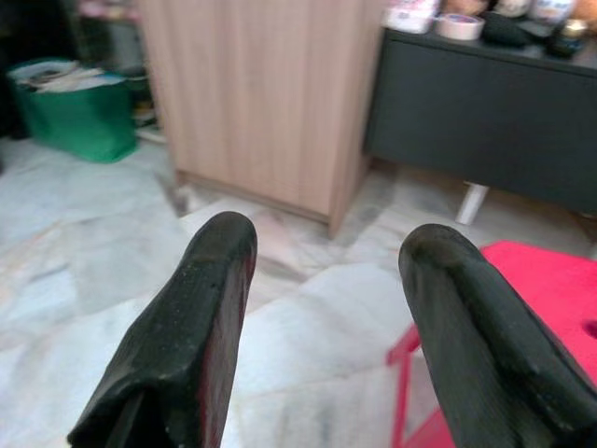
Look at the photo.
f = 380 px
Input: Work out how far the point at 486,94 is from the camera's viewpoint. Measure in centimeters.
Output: approx. 87.4cm
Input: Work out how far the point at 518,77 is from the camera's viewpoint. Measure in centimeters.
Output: approx. 83.6cm
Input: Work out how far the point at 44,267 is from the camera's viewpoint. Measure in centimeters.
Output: approx. 99.8cm
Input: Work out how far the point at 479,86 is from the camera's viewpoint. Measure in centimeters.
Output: approx. 86.8cm
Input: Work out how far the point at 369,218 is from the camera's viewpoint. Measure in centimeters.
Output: approx. 121.0cm
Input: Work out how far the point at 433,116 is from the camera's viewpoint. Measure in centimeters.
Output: approx. 94.5cm
